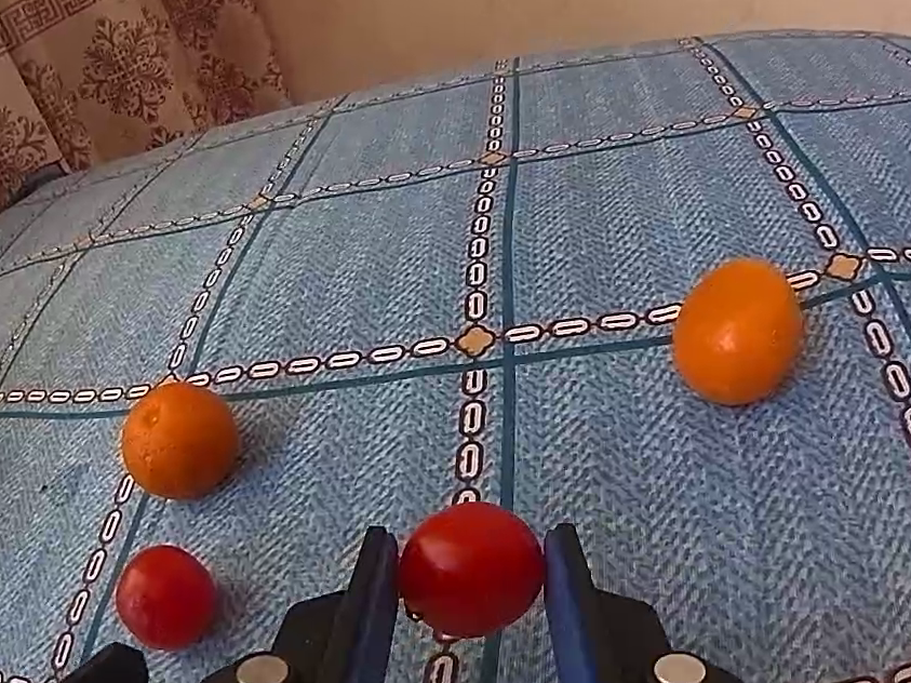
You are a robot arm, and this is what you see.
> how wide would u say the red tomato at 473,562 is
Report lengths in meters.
0.026 meters or so.
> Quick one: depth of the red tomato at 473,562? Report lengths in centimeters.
The red tomato at 473,562 sits about 11.4 centimeters away.
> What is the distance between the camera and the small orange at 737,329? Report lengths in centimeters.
16.1 centimeters.
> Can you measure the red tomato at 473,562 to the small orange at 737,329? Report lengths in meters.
Somewhere around 0.094 meters.
